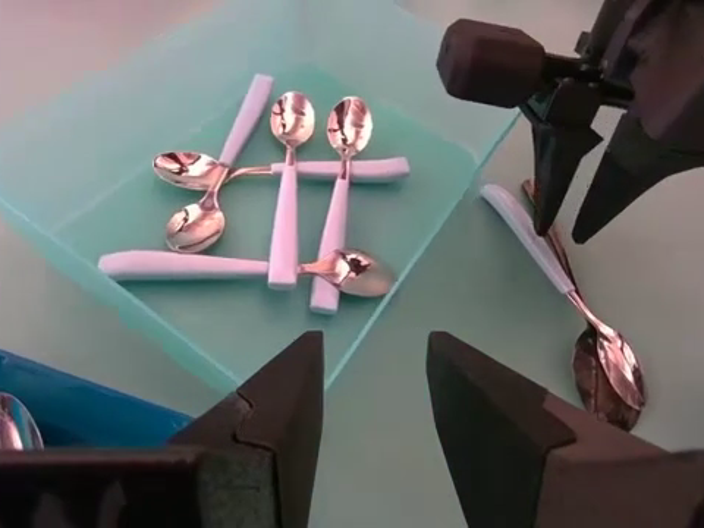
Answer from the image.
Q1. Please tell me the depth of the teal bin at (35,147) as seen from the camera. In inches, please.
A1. ~10.9in

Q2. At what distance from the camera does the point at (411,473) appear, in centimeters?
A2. ~21.6cm

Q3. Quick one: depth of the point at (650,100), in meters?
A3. ~0.189m

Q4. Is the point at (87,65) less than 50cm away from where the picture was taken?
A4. yes

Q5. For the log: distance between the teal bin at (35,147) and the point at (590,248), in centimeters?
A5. ~34.9cm

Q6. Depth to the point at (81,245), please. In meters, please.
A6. ~0.247m

